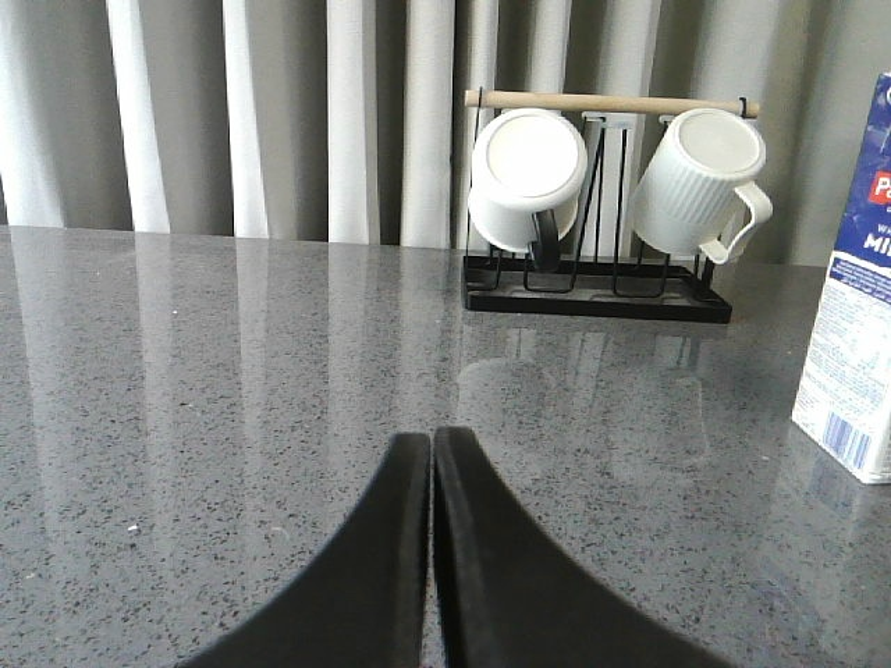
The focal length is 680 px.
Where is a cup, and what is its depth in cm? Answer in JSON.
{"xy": [706, 160], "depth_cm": 51.0}
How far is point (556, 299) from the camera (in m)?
0.569
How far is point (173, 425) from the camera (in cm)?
38.0
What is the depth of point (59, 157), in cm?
77.3
